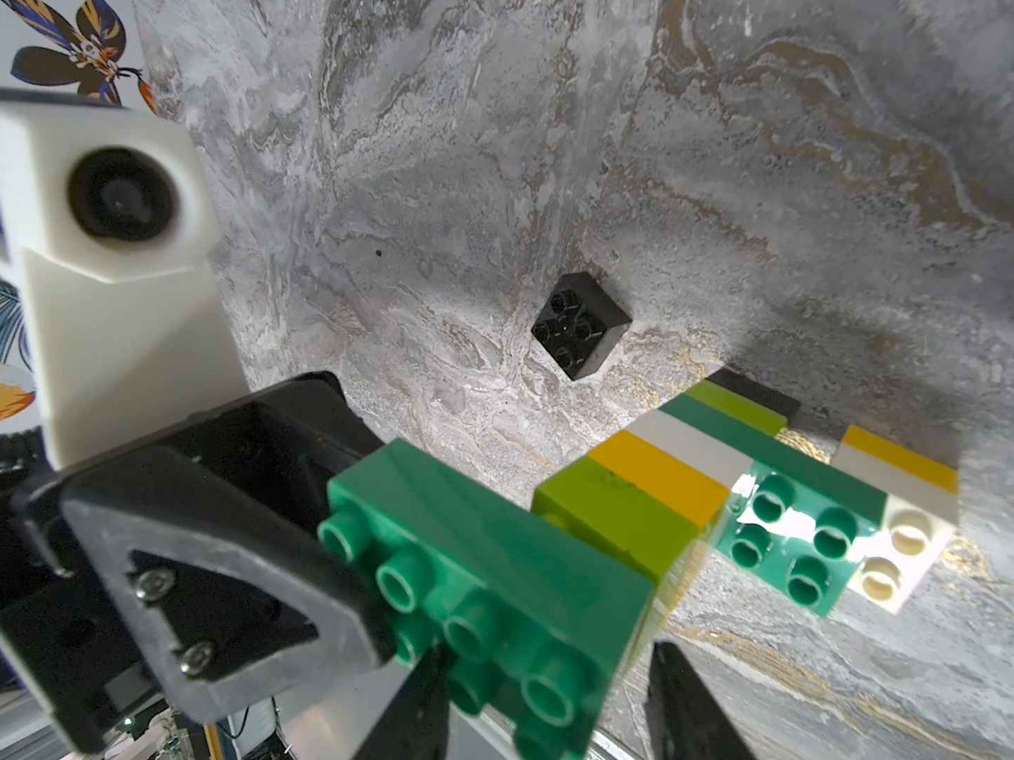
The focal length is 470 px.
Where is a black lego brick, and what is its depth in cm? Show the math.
Location: (579, 328)
Endpoints: (547, 352), (608, 296)
Size in pixels = √((608 − 547)² + (352 − 296)²) = 83 px
Real size ≈ 3.6 cm
Depth = focal length × real size / size in pixels = 470 × 3.6 / 83 = 20.4 cm
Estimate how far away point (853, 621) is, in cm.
17.8
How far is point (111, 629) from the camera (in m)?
0.134
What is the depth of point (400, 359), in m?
0.326
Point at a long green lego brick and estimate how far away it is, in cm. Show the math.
Location: (490, 583)
Endpoints: (322, 522), (609, 682)
Size in pixels = √((609 − 322)² + (682 − 522)²) = 329 px
Real size ≈ 6.0 cm
Depth = focal length × real size / size in pixels = 470 × 6.0 / 329 = 8.6 cm
